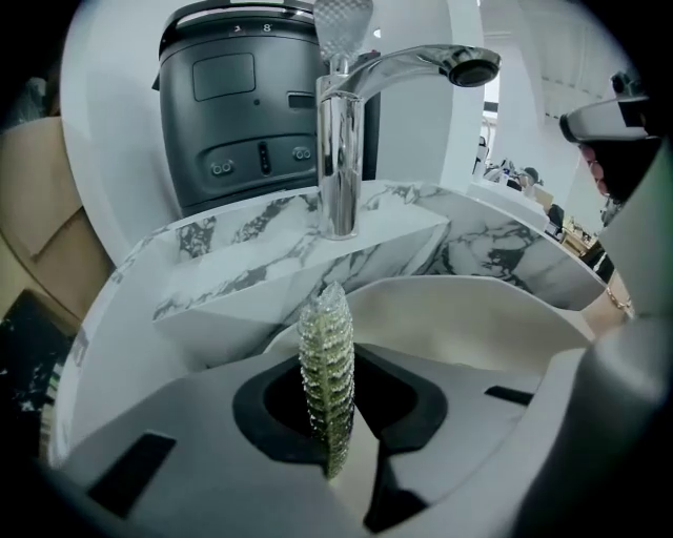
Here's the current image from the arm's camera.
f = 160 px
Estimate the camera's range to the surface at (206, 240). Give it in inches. 6
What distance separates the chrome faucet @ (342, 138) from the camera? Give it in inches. 4
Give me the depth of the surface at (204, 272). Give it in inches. 5
